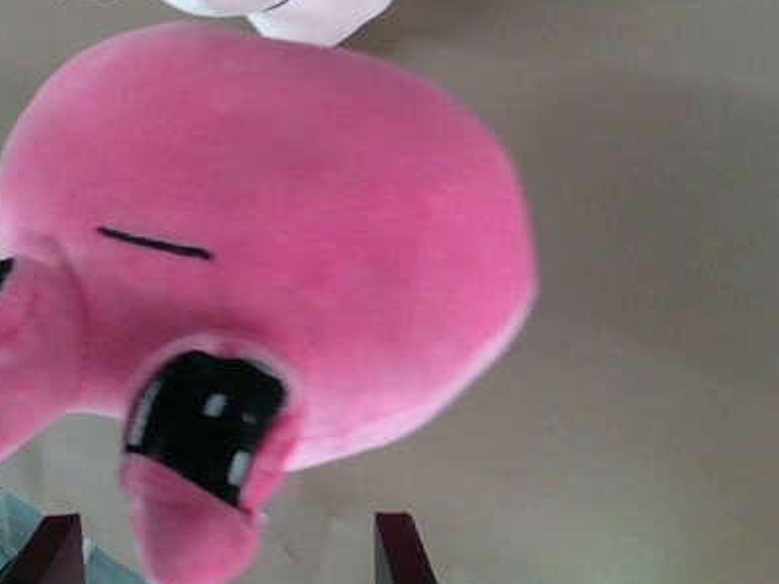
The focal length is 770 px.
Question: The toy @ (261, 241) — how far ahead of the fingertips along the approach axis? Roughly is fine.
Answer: 6 centimeters along the approach axis.

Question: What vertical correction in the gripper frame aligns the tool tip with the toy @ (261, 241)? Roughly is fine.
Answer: It's 6 centimeters up.

